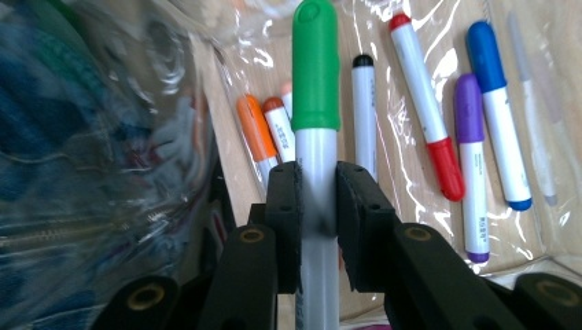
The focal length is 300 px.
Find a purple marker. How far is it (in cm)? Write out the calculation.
Location: (467, 92)
Edges: (466, 74), (479, 262)
Size in the image = √((479 - 466)² + (262 - 74)²) = 188 px
Physical size ≈ 13.4 cm
Depth = focal length × physical size / size in the image = 300 × 13.4 / 188 = 21.4 cm
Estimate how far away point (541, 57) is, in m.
0.210
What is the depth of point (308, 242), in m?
0.102
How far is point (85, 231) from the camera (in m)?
0.203
